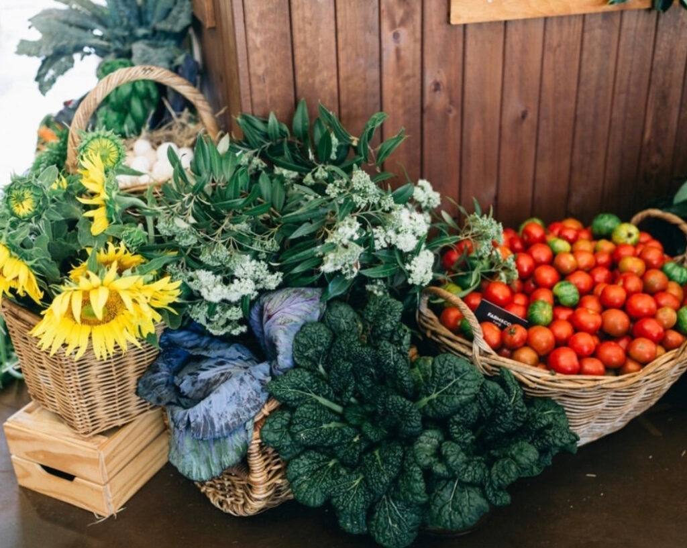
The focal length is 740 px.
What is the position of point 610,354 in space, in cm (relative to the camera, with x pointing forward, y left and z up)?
(200, -72, -22)

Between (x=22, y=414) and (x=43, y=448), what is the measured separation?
141 millimetres

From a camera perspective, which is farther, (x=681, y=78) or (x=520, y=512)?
(x=681, y=78)

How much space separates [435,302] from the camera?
213 cm

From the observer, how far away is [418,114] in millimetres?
2365

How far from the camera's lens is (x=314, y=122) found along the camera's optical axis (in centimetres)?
221

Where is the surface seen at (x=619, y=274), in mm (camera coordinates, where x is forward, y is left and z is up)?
(2254, -836, 0)

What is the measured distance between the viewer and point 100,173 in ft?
5.78

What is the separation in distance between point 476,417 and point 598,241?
90cm

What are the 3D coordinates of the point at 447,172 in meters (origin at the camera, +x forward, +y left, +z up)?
(2.49, -0.35, 0.34)

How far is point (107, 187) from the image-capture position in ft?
5.70

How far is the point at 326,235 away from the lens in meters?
1.97

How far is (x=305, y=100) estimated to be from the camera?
2.22 metres

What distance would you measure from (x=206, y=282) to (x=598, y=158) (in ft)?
5.11

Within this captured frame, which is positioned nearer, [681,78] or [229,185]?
[229,185]

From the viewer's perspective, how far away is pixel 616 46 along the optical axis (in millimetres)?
2502

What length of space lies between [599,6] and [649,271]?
87 centimetres

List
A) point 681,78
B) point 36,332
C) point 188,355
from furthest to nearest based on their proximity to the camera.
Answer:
point 681,78 > point 188,355 > point 36,332

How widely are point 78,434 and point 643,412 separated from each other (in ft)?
5.64

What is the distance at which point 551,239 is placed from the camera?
2365 mm

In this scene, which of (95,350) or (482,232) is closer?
(95,350)

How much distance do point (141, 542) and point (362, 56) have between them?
59.0 inches

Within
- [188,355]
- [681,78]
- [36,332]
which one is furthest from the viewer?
[681,78]
